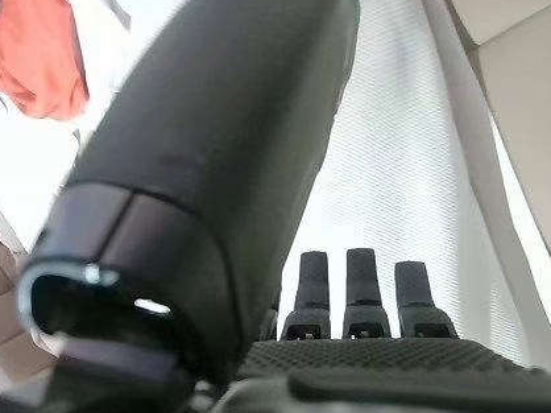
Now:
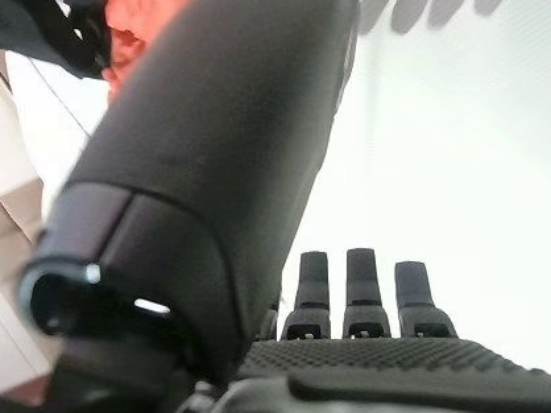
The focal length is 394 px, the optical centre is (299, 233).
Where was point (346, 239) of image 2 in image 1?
hidden
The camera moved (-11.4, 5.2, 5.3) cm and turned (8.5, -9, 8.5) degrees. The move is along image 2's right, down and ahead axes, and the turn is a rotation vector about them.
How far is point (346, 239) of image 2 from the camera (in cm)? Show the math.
In image 1: hidden, so can't triangulate
Estimated depth ~ 42.8 cm
